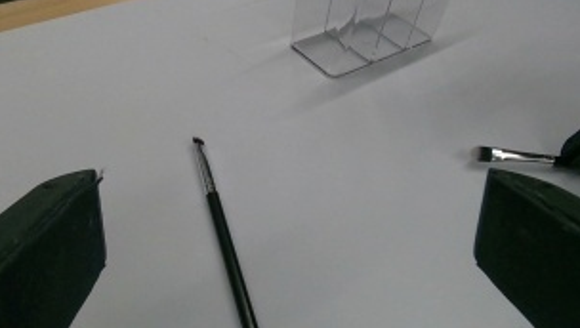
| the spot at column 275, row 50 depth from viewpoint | 35.4 centimetres |
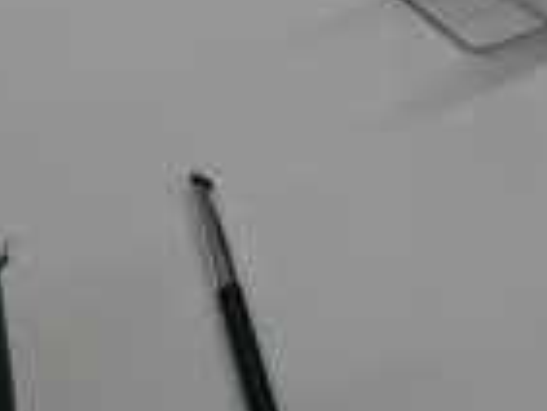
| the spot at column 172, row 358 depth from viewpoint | 22.9 centimetres |
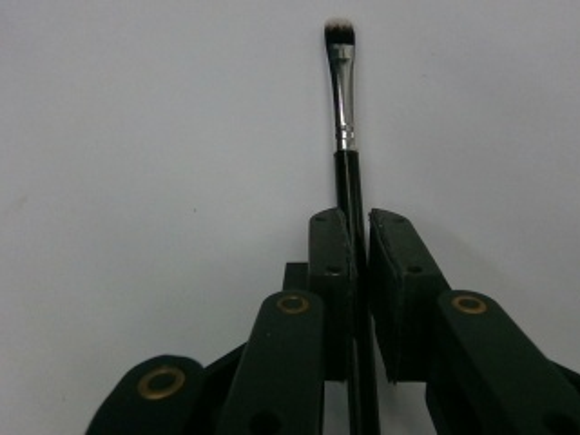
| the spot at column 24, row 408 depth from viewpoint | 10.6 centimetres |
